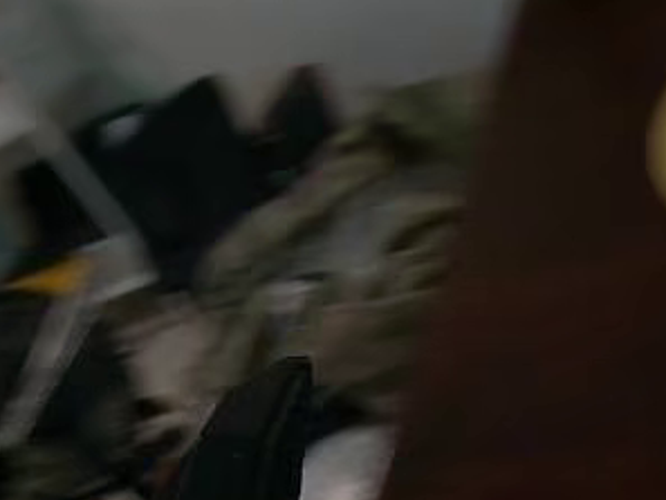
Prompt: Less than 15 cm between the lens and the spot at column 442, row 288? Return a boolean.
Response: false

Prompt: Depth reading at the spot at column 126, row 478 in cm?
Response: 114.9 cm

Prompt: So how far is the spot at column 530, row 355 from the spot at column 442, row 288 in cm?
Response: 7.2 cm

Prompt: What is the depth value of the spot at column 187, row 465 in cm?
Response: 8.7 cm

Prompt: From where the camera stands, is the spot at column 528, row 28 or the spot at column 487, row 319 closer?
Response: the spot at column 487, row 319

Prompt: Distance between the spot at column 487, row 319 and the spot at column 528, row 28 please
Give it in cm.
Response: 26.1 cm

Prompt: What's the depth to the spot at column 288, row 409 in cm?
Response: 9.5 cm

